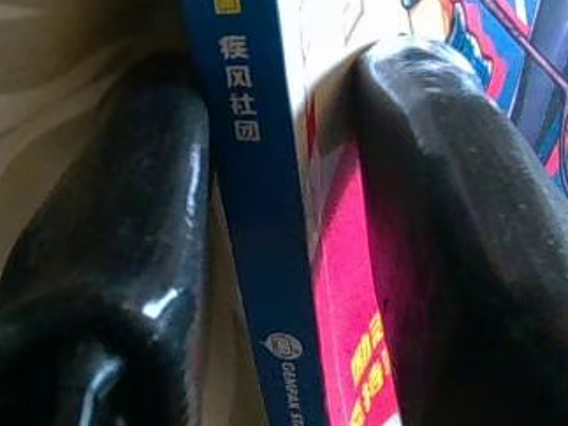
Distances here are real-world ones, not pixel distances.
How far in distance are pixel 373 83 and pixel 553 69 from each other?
65mm

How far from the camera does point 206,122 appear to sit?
0.08 meters

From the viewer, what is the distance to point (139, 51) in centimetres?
8.4

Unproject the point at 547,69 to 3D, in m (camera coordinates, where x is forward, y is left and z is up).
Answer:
(0.132, -0.050, 0.027)

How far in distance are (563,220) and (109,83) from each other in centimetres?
5.4

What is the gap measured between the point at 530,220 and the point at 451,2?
63mm

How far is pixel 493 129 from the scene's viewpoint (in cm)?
6.9

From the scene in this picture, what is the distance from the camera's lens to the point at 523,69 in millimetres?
127

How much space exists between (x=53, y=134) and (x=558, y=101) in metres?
0.09

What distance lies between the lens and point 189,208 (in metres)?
0.06

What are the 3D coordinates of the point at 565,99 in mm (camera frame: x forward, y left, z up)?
(137, -55, 22)

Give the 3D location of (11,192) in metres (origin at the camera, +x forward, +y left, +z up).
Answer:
(0.106, 0.041, 0.003)

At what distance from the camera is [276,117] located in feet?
0.27

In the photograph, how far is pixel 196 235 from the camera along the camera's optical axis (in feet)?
0.21

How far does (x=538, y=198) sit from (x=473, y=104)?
0.049 ft

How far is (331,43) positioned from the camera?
0.287 feet

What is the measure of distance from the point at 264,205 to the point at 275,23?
0.02 metres

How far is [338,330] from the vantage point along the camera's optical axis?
106mm
